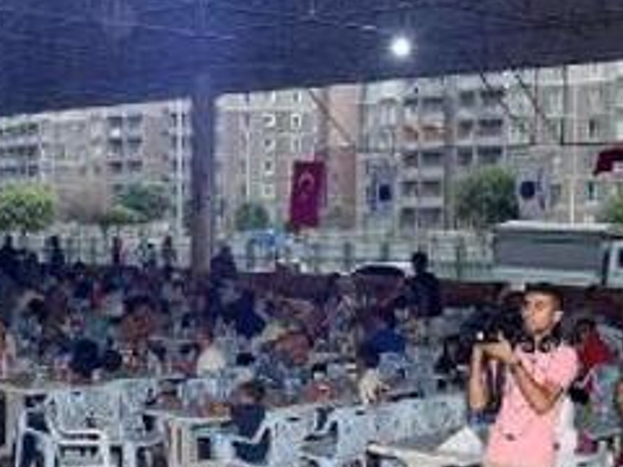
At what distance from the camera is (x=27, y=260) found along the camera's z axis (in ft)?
73.3

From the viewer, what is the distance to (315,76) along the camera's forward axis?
92.0 ft

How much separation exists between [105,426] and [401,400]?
2.24m

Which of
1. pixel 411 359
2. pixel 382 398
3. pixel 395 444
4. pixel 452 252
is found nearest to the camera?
pixel 395 444

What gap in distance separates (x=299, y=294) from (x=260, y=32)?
667 centimetres

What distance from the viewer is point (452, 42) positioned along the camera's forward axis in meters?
23.7

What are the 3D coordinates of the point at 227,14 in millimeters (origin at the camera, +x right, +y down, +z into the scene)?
(-1359, -3461, 20496)

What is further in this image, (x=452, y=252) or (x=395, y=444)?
(x=452, y=252)

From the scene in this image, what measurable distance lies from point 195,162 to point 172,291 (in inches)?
351

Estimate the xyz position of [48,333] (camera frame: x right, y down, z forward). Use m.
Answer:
(-2.55, 0.97, 12.24)

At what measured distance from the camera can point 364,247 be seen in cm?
3945

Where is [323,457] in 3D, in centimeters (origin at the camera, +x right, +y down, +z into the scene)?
(7, 153, 878)

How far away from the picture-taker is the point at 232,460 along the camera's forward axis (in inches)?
345

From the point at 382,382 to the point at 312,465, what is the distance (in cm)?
124

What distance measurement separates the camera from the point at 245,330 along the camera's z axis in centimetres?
1434

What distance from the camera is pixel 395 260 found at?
3457 centimetres

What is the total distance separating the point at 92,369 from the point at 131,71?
17.3 metres

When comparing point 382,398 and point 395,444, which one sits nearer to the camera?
point 395,444

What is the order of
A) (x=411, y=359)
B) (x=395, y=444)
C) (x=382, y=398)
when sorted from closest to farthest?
(x=395, y=444) < (x=382, y=398) < (x=411, y=359)

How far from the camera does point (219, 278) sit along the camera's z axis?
18892mm

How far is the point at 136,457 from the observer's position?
977 centimetres

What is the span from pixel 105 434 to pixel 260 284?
19808mm
